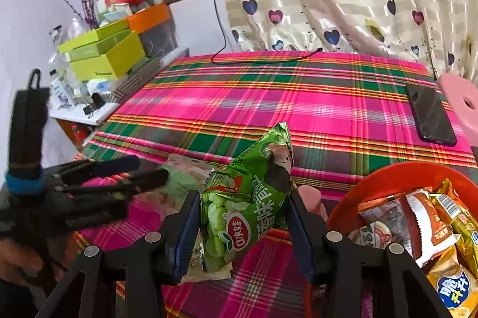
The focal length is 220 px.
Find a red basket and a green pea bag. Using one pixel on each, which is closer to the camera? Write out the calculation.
Red basket: pixel (401, 176), depth ≈ 17.8 cm
Green pea bag: pixel (243, 197), depth ≈ 10.6 cm
Compare the depths: 10.6 < 17.8
Closer to the camera: green pea bag
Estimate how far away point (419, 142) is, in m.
0.242
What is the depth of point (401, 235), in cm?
11.5
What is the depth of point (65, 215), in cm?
10.1
